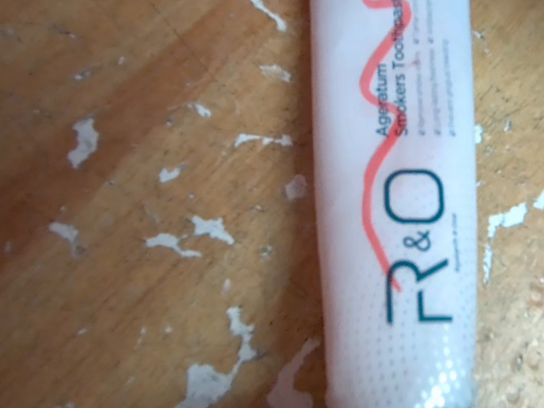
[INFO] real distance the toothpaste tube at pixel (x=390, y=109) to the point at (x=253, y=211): 0.04 m
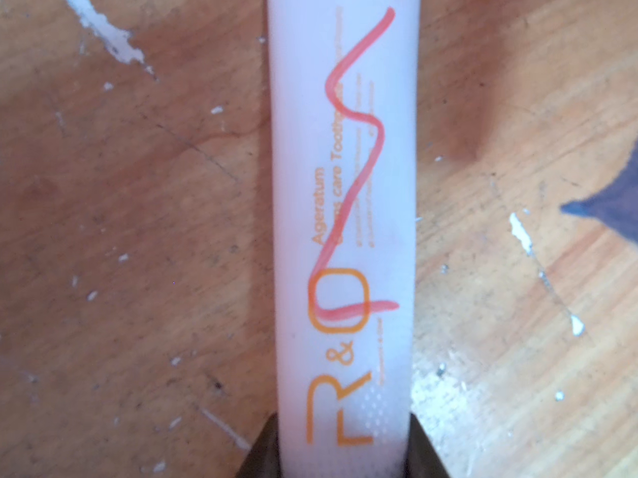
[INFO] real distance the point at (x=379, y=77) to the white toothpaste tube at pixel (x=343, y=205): 0.03 m
